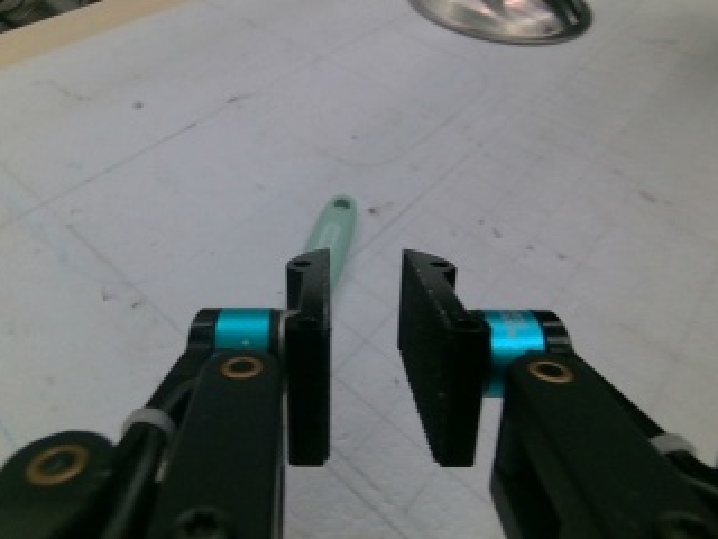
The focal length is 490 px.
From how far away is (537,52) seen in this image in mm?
360

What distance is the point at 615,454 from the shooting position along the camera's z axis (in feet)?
0.187

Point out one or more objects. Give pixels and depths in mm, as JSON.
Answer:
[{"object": "green handle", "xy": [333, 225], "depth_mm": 223}]

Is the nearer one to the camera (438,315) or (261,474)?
(261,474)

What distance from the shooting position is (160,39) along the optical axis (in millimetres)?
326

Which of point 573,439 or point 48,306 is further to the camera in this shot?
point 48,306

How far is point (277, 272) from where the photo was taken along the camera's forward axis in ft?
0.682

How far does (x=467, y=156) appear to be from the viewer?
0.274 metres

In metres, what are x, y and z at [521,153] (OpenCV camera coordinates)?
(0.090, -0.065, 0.280)

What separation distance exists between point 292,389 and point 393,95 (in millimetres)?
263

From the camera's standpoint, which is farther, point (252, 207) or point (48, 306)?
point (252, 207)

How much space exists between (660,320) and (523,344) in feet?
0.551

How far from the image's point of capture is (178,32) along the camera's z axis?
33.5 centimetres

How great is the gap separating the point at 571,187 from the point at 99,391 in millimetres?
242

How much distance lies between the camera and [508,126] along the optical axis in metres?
0.295

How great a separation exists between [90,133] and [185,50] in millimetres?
102

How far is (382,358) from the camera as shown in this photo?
0.615 feet

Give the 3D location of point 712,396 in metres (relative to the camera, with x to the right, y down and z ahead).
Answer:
(0.132, 0.048, 0.194)
